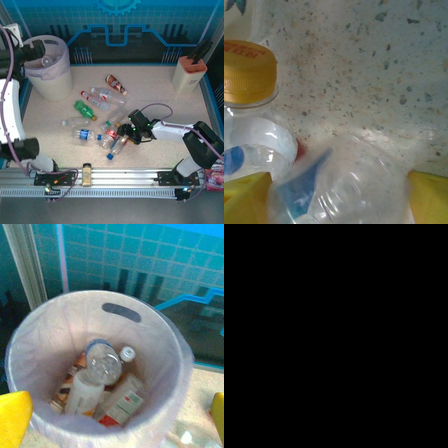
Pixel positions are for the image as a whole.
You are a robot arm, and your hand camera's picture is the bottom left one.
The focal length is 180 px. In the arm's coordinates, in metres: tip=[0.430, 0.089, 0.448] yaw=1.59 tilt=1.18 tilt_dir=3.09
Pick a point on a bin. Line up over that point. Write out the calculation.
Bin: at (156, 331)
Going straight down, the gripper lands at: (101, 446)
Error right in the picture: about 0.091 m
Error up in the picture: about 0.194 m
Picture right, in the arm's axes = (cos(yaw), sin(yaw)) = (cos(1.59), sin(1.59)) = (-0.019, 1.000)
Picture up, in the arm's axes = (-sin(yaw), cos(yaw)) = (-1.000, -0.019)
Move = error right * picture right + error up * picture up = 0.091 * (-0.019, 1.000) + 0.194 * (-1.000, -0.019) = (-0.196, 0.087) m
New position = tip + move = (0.430, 0.089) + (-0.196, 0.087) = (0.234, 0.176) m
Length of the move = sqrt((-0.196)^2 + 0.087^2) = 0.214 m
Lined up already (within 0.02 m)? 0.214 >= 0.02, so no
